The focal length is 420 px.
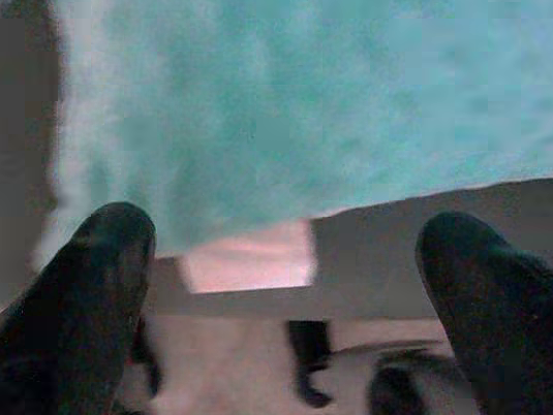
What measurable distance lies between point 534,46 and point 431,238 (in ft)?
0.222

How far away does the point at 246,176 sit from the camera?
0.426 ft

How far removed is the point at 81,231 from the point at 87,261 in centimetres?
1.2

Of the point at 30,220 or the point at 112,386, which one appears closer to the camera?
the point at 112,386

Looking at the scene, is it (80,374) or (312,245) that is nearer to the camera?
(80,374)

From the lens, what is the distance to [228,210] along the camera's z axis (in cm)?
13.6

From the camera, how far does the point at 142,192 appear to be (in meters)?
0.134

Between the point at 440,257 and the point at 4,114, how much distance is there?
14.9 cm

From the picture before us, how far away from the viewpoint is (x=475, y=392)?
0.263 feet

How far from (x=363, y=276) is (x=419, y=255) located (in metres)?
0.101

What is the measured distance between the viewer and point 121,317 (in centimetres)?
7.7

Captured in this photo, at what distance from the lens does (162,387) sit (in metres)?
0.639

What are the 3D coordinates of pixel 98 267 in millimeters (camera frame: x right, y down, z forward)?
(-31, 11, 72)

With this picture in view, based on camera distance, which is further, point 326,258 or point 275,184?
point 326,258

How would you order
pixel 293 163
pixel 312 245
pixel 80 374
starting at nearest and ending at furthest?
pixel 80 374 < pixel 293 163 < pixel 312 245

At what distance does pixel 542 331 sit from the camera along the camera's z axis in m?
0.064

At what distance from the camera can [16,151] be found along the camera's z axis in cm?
14.6

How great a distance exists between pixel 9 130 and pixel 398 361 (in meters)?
0.388

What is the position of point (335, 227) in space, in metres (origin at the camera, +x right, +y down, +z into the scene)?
(0.025, 0.009, 0.182)

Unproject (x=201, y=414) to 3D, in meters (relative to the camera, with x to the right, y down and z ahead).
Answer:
(-0.120, 0.328, 0.658)

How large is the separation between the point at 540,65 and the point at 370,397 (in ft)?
1.259

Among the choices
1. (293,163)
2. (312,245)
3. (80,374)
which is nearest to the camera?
(80,374)

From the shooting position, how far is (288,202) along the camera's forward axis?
0.451 feet
